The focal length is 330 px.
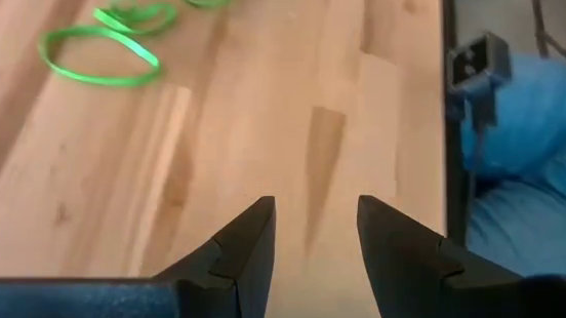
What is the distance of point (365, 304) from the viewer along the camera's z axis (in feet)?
0.786

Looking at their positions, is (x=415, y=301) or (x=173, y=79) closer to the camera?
(x=415, y=301)

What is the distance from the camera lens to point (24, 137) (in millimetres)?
200

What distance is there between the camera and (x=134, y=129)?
222 mm

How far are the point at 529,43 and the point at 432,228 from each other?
2.132m

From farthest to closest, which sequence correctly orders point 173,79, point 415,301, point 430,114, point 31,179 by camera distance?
point 430,114 > point 173,79 > point 31,179 > point 415,301

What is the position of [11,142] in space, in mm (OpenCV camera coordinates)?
(-160, -10, 197)

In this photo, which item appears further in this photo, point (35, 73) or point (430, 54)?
point (430, 54)

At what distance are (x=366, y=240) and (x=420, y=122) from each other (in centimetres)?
24.1

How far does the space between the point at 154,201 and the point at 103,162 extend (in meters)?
0.040

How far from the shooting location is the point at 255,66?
26.5 centimetres

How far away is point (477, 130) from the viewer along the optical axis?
0.293m

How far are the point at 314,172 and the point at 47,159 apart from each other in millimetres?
174

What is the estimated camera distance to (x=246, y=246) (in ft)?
0.229

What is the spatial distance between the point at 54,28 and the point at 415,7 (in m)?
0.329

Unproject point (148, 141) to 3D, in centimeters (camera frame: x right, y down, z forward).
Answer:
(-9.0, -1.2, 22.2)

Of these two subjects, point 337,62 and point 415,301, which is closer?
point 415,301

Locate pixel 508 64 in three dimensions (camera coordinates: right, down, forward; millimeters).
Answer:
(195, -82, 280)

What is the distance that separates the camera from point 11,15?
0.711 ft

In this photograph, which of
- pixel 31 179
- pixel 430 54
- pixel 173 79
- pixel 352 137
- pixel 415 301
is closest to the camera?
pixel 415 301

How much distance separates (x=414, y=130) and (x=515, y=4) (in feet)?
7.245

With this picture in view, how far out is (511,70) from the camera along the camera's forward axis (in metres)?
0.281

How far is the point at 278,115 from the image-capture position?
0.851ft
